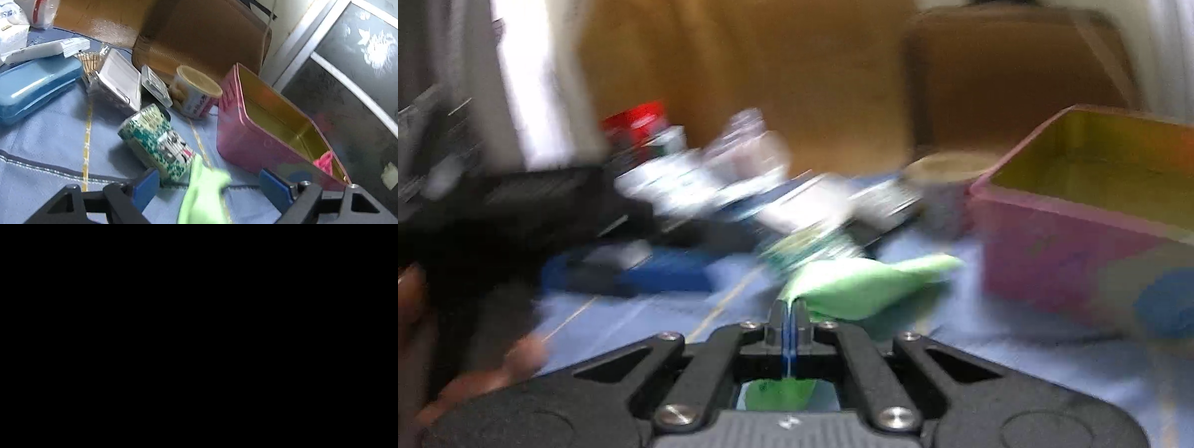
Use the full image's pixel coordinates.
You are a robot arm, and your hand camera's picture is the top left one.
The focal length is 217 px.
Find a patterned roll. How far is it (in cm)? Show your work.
Position in the image: (158, 138)
Edge pixels: (134, 115), (183, 174)
Span in the image = sqrt((183 - 134)**2 + (174 - 115)**2) = 77 px
True span ~ 7.6 cm
Distance = focal length * true span / span in the image = 217 * 7.6 / 77 = 21.4 cm
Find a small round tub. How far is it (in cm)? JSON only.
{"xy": [197, 94], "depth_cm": 32.2}
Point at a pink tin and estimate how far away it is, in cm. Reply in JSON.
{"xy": [253, 143], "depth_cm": 29.6}
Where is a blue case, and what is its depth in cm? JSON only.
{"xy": [30, 88], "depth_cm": 14.3}
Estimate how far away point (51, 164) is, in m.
0.144
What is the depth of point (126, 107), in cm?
23.5
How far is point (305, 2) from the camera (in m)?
0.615
